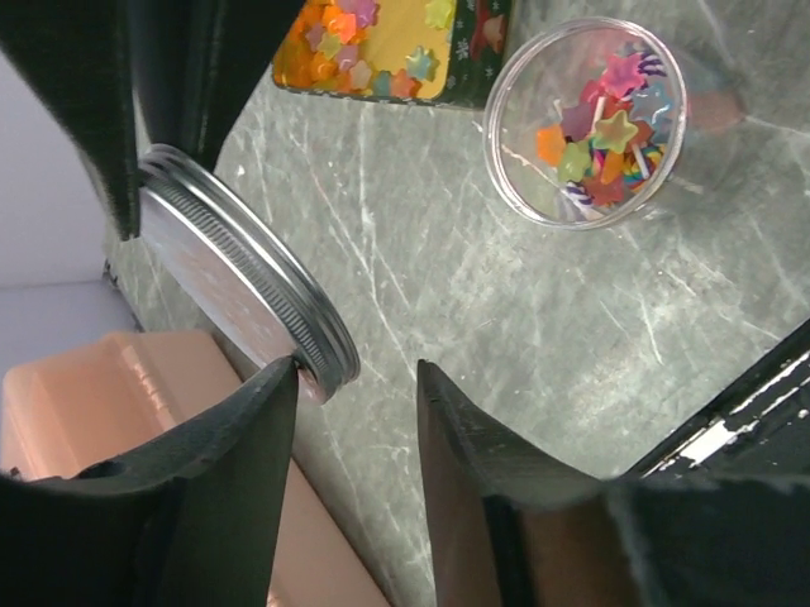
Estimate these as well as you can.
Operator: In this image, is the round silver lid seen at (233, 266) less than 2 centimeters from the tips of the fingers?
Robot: nope
